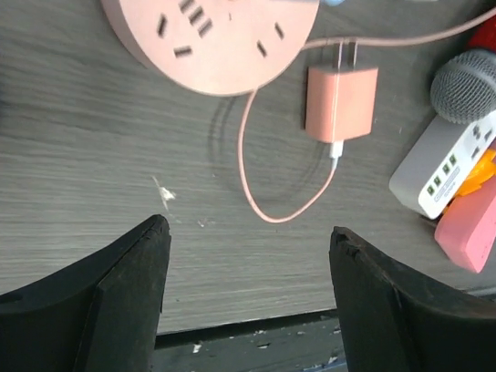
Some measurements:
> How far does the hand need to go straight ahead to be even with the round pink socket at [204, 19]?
0.078 m
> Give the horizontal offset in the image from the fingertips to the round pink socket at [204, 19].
Left 0.019 m
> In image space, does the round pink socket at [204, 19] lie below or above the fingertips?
Above
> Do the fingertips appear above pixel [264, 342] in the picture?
Yes
